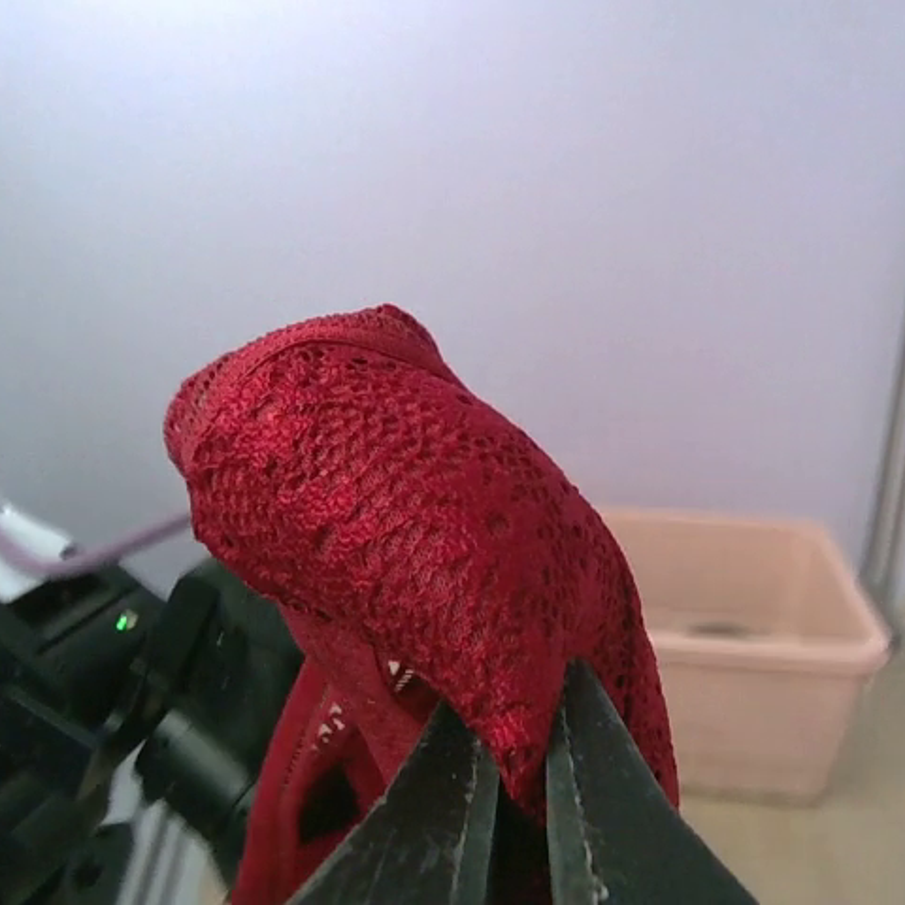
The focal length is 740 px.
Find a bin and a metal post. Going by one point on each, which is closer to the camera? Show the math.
Bin: pixel (741, 724), depth ≈ 50.1 cm
Metal post: pixel (892, 479), depth ≈ 80.0 cm
Comparison: 50.1 < 80.0
Answer: bin
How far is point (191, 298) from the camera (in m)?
0.629
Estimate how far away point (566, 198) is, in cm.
64.9
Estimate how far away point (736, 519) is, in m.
0.666
